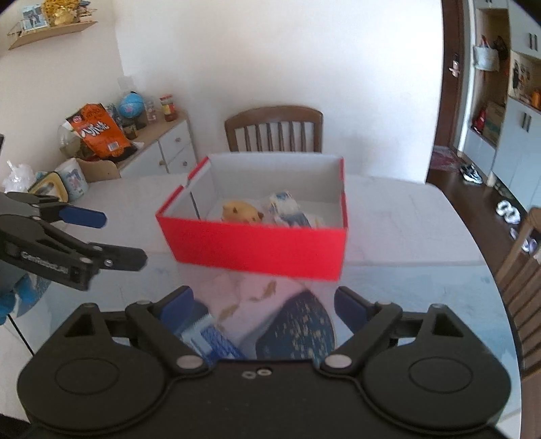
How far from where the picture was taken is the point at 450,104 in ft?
6.637

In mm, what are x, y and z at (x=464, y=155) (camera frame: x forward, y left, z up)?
(2114, -2283, 864)

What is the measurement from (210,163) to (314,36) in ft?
2.729

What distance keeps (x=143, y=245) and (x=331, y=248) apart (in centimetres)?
36.5

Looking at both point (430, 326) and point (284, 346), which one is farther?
point (284, 346)

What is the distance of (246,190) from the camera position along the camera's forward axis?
533 millimetres

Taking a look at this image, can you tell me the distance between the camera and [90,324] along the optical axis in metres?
0.071

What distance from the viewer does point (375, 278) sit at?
35.8 centimetres

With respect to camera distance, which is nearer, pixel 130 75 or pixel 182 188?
pixel 182 188

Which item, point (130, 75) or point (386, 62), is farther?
point (130, 75)

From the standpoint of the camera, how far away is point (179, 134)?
3.660 feet

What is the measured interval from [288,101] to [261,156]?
0.754m

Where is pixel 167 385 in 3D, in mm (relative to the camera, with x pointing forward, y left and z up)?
(48, 23, -36)

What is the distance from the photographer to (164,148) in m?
1.002

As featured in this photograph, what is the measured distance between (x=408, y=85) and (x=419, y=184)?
2.319 ft

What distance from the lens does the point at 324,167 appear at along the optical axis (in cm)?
45.7

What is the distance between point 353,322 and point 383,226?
386mm

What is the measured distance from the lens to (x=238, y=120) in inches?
41.06

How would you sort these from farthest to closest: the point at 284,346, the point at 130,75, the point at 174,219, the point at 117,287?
the point at 130,75, the point at 117,287, the point at 174,219, the point at 284,346

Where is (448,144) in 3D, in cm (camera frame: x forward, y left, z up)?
(234.6, -225.0, 106.6)

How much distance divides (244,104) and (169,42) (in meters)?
0.516

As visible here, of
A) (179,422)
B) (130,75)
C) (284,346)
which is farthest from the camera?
(130,75)

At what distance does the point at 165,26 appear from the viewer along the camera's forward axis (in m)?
0.839
